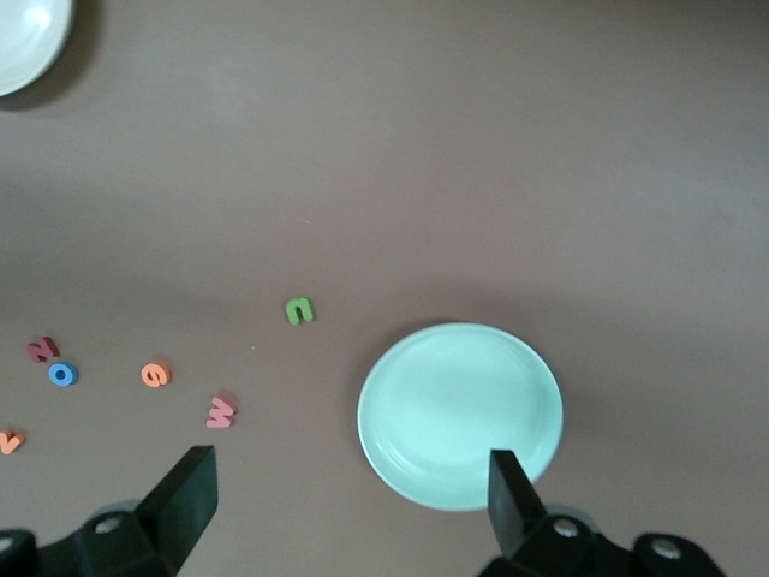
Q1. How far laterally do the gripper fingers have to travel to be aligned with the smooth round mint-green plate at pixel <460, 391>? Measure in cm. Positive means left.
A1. -8.7

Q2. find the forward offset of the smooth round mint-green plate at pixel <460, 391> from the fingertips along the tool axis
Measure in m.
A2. 0.294

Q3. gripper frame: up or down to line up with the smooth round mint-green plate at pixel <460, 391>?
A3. down

